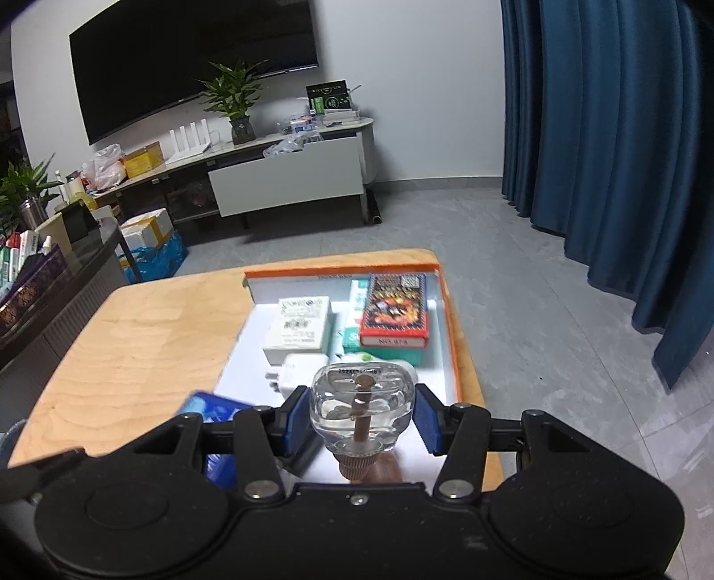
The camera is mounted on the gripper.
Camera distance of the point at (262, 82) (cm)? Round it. ~129 cm
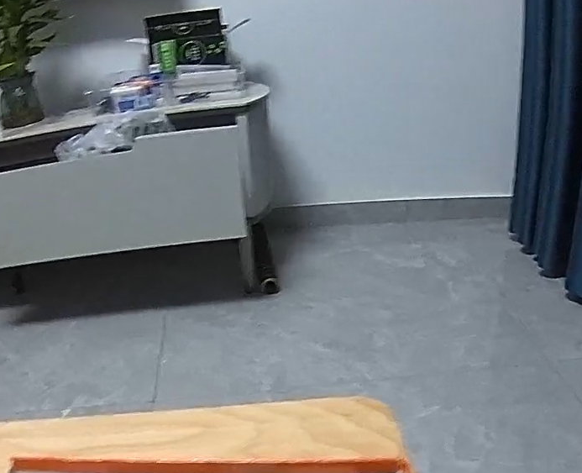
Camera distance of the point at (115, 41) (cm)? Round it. ~155 cm
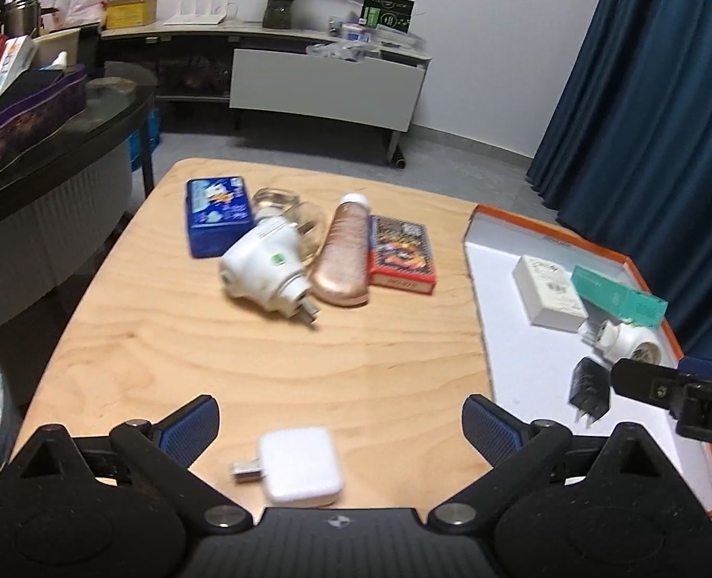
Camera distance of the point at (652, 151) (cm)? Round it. ~99 cm
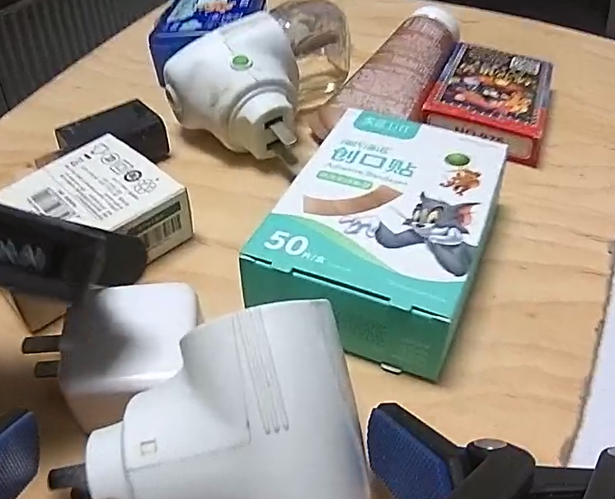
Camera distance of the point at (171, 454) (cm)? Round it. ~13 cm
